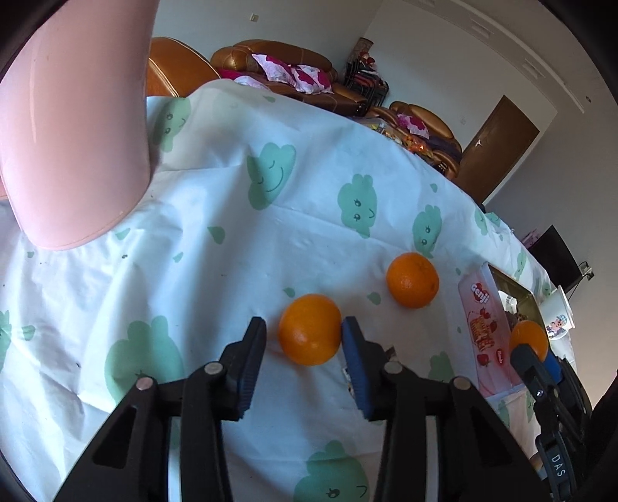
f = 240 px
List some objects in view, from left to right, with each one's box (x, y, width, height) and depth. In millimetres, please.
- pink and white pillow: [233, 75, 38, 17]; 914 mm
- pink and white pillow: [251, 54, 44, 33]; 1602 mm
- pink and white pillow: [291, 66, 31, 28]; 1914 mm
- pink and white pillow: [298, 64, 35, 29]; 2182 mm
- brown leather chair: [366, 101, 96, 79]; 2619 mm
- pink and white pillow: [397, 114, 33, 25]; 2701 mm
- pink candy box: [458, 263, 73, 134]; 185 mm

